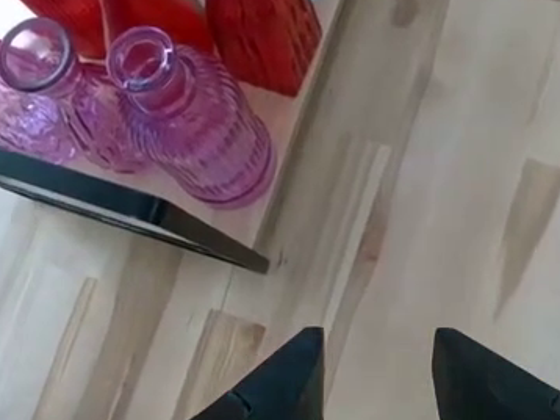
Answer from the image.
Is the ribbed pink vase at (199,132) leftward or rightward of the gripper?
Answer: left
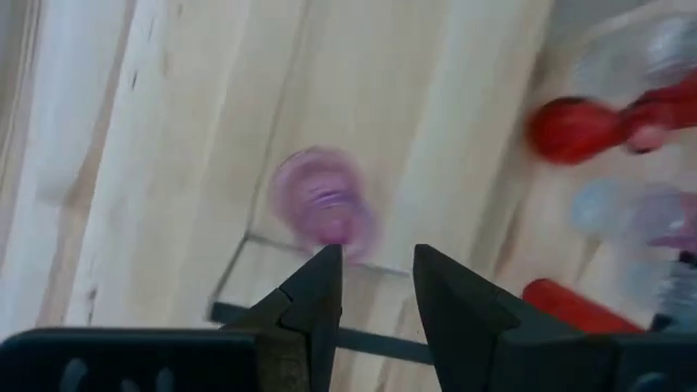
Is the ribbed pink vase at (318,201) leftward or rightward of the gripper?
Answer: left
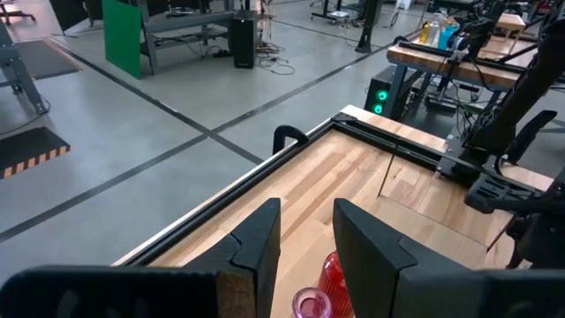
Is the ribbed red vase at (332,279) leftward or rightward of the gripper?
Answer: right
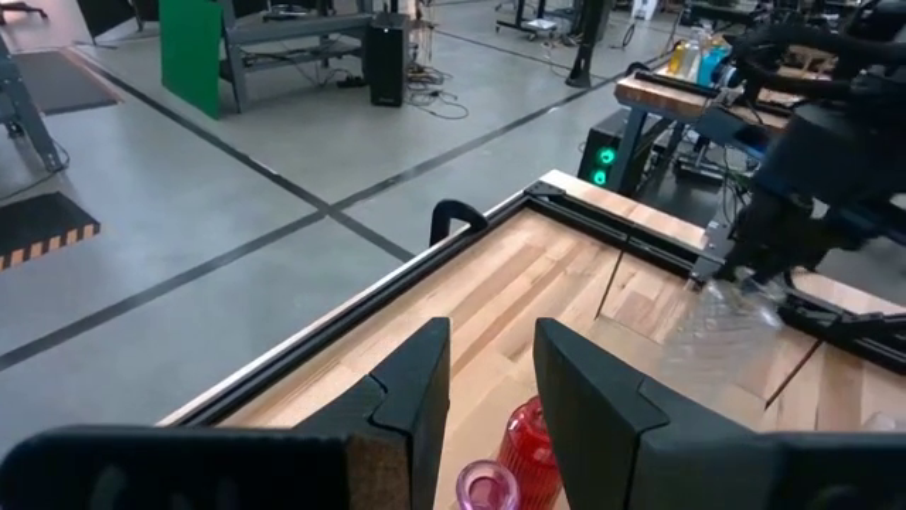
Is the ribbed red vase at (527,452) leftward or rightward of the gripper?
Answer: right
